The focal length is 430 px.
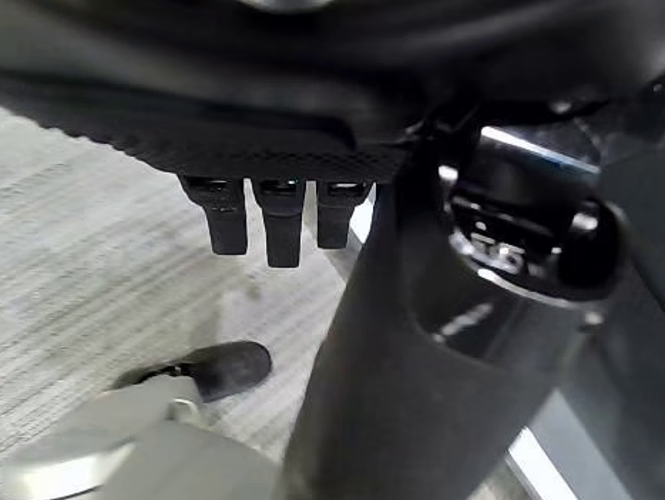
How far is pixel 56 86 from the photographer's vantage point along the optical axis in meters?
0.055

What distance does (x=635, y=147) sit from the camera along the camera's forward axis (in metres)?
0.072

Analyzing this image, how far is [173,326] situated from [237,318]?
89 mm

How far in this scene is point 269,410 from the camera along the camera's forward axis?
2.034ft

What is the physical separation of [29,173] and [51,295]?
176 millimetres

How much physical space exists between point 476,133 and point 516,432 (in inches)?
2.27

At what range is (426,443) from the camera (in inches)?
3.23

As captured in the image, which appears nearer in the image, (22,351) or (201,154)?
(201,154)

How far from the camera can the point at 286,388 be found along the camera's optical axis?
0.634 meters

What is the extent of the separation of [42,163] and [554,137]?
0.708 m

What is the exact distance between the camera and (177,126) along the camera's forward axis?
0.205 feet

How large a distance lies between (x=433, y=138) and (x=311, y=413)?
7.1 cm

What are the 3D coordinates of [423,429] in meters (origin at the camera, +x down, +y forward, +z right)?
(0.034, 0.080, 0.017)

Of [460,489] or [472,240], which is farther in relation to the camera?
[460,489]

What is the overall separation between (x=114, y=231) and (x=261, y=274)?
21.5cm

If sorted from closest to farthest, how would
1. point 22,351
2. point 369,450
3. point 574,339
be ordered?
point 574,339 → point 369,450 → point 22,351

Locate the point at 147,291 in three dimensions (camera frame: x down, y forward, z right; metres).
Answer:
(0.059, 0.608, -0.262)

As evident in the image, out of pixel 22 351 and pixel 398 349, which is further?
pixel 22 351

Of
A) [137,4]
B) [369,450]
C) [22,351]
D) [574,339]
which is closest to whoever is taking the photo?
[137,4]

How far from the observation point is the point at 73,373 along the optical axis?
563 millimetres

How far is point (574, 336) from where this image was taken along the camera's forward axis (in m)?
0.068

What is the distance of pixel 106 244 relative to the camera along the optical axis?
0.607 meters

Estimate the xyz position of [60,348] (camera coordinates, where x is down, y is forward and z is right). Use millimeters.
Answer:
(130, 565, -358)
